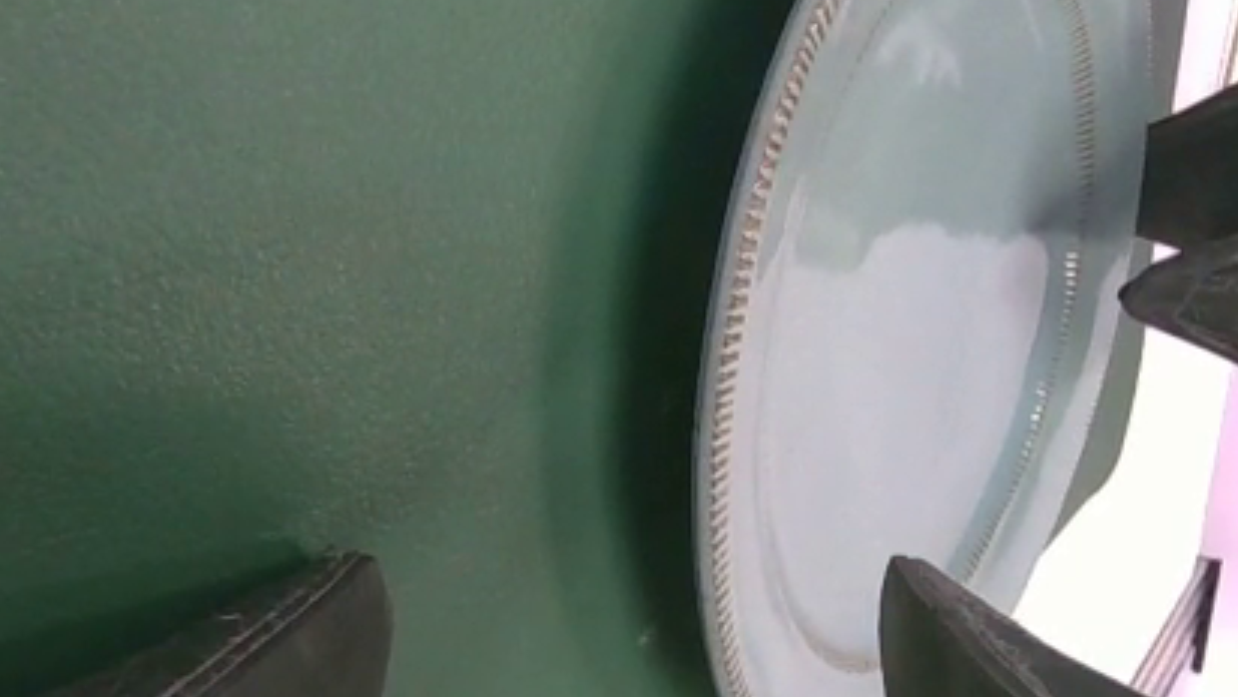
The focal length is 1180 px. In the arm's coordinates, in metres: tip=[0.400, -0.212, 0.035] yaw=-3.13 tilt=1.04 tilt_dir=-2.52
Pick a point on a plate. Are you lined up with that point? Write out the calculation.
Plate: at (933, 205)
Going straight down, the gripper lands at: (455, 513)
Gap right in the picture ≈ 0.140 m
Gap up in the picture ≈ 0.024 m
Picture right, in the arm's axes = (cos(yaw), sin(yaw)) = (cos(-3.13), sin(-3.13)) = (-1.000, -0.012)
Picture up, in the arm's axes = (-sin(yaw), cos(yaw)) = (0.012, -1.000)
Move = gap right * picture right + gap up * picture up = 0.140 * (-1.000, -0.012) + 0.024 * (0.012, -1.000) = (-0.140, -0.026) m
Goal = tip + move = (0.400, -0.212) + (-0.140, -0.026) = (0.260, -0.238) m
Length of the move = sqrt((-0.140)^2 + (-0.026)^2) = 0.142 m
Lined up (within 0.02 m)? 0.142 >= 0.02, so no
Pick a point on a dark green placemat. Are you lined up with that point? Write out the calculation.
Dark green placemat: at (217, 109)
Going straight down, the gripper lands at: (455, 513)
Gap right in the picture ≈ -0.030 m
Gap up in the picture ≈ 0.057 m
Picture right, in the arm's axes = (cos(yaw), sin(yaw)) = (cos(-3.13), sin(-3.13)) = (-1.000, -0.012)
Picture up, in the arm's axes = (-sin(yaw), cos(yaw)) = (0.012, -1.000)
Move = gap right * picture right + gap up * picture up = -0.030 * (-1.000, -0.012) + 0.057 * (0.012, -1.000) = (0.031, -0.057) m
Goal = tip + move = (0.400, -0.212) + (0.031, -0.057) = (0.431, -0.269) m
Length of the move = sqrt(0.031^2 + (-0.057)^2) = 0.065 m
Lined up (within 0.02 m)? 0.065 >= 0.02, so no
